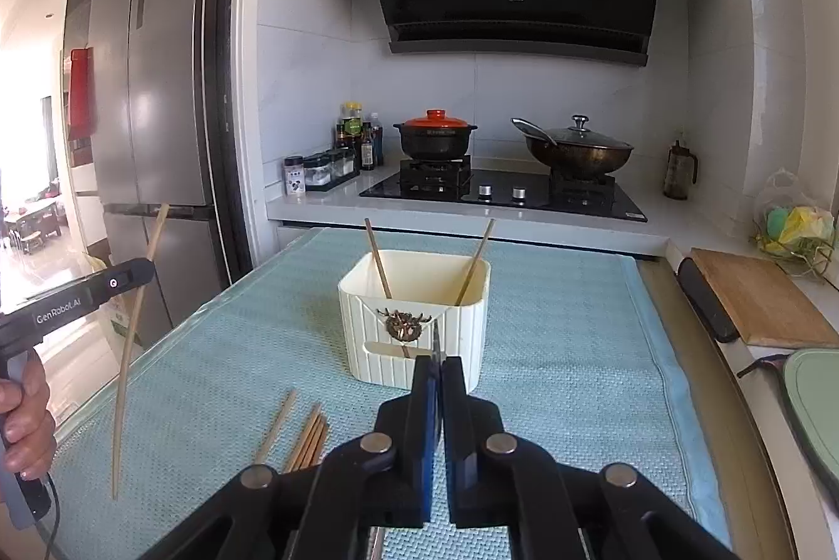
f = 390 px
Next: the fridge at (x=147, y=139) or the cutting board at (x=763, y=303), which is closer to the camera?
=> cutting board
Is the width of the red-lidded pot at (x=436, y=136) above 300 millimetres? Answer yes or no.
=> no
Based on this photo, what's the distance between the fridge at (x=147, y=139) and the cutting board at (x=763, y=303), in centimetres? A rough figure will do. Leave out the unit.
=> 162
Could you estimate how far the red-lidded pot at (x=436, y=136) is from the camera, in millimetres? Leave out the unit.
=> 1043
